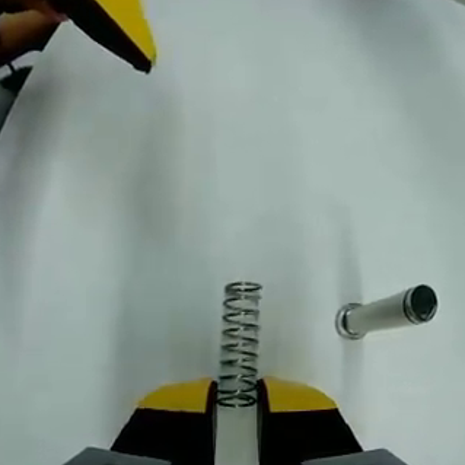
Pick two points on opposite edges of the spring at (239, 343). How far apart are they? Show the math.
Actual size ≈ 1.5 cm
Endpoints: (222, 343), (258, 345)
Apparent size = √((258 − 222)² + (345 − 343)²) = 36 px
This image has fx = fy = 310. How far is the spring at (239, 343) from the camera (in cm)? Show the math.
Distance = focal length × actual size / apparent size = 310 × 1.5 / 36 = 12.9 cm
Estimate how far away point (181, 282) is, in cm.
13.5
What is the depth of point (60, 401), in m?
0.117
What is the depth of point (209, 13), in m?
0.204
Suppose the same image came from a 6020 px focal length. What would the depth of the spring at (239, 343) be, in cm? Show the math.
Distance = focal length × actual size / apparent size = 6020 × 1.5 / 36 = 250.8 cm
